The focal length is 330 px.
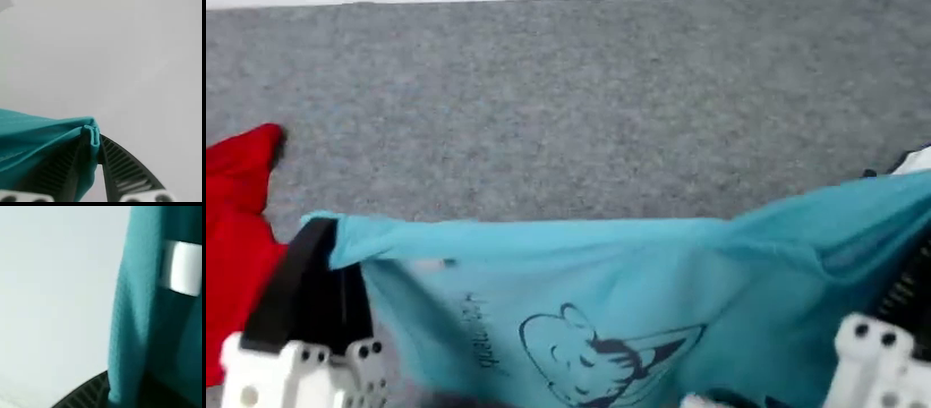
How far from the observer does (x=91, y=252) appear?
0.585 m

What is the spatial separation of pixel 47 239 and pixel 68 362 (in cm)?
23.4

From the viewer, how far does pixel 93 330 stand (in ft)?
2.039

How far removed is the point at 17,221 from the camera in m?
0.605

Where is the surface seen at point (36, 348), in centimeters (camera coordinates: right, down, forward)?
(-12.6, 8.2, 66.2)

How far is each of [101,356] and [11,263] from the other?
0.781ft

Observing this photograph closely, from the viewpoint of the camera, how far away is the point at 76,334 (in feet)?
2.076

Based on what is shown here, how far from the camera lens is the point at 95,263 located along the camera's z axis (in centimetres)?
59.0

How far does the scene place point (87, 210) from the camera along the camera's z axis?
1.834 ft

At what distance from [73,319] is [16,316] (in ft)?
0.376

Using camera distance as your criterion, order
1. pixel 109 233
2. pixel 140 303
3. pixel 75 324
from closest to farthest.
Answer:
pixel 140 303 → pixel 109 233 → pixel 75 324

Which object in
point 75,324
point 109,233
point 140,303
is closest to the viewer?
point 140,303

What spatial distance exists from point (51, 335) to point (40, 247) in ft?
0.543

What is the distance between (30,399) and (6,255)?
28.8 cm

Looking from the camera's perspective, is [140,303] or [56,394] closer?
[140,303]

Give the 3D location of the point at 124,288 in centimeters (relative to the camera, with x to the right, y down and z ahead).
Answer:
(0.8, -0.7, 12.2)

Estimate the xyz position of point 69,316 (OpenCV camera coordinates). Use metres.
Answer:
(-0.059, 0.019, 0.630)

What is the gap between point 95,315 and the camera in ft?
2.016

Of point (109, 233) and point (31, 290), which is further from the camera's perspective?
point (31, 290)

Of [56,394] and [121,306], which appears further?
[56,394]

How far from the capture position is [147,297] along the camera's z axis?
0.393ft

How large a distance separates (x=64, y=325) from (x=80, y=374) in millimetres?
100

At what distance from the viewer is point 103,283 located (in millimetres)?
597
